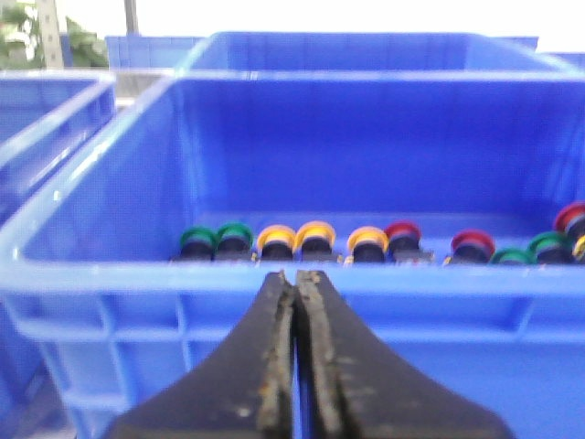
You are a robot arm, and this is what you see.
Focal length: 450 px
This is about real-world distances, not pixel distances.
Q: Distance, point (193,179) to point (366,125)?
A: 18.8 cm
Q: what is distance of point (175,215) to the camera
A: 41.5 cm
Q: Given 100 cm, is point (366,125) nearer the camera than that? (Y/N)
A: Y
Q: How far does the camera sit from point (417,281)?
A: 17.2 cm
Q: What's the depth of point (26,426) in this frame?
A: 29.2 cm
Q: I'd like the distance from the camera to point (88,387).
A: 20.6 cm
